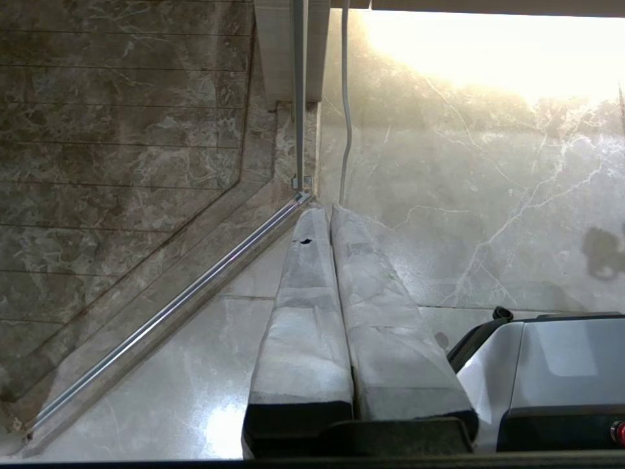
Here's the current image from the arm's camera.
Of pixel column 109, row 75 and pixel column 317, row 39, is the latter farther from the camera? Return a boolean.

False

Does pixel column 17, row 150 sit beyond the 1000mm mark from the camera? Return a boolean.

False

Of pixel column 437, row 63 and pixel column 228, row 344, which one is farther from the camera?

Pixel column 437, row 63.

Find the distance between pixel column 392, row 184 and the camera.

About 730mm.

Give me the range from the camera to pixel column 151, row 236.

About 665mm.

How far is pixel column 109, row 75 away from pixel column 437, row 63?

About 594mm.

